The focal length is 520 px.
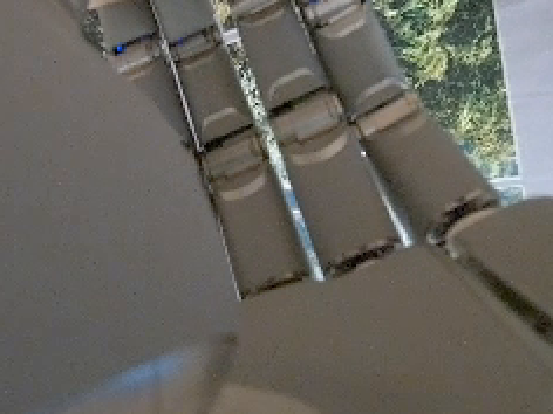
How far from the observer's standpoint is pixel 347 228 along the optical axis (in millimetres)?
105

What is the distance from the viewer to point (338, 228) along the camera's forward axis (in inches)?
4.14

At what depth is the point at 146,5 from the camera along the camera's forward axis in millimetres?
124

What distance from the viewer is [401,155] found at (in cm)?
10.7

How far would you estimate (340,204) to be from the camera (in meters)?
0.106

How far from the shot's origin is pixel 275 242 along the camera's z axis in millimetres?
108

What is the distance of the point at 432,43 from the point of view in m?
0.490
